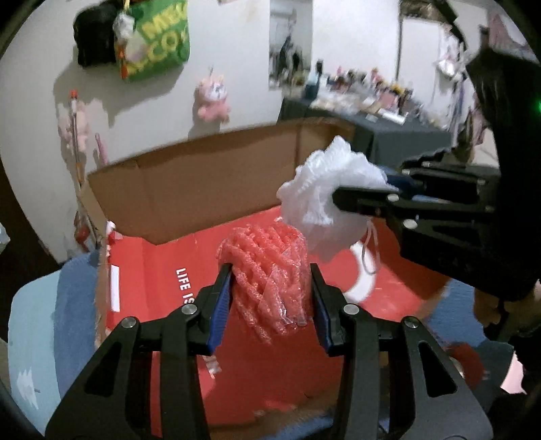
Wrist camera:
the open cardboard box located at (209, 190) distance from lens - 0.262 m
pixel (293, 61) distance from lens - 0.976 m
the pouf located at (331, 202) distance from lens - 0.137 m
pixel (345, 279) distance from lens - 0.236 m
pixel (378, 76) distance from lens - 1.197 m
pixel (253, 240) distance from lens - 0.112 m
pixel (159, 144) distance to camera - 0.938 m
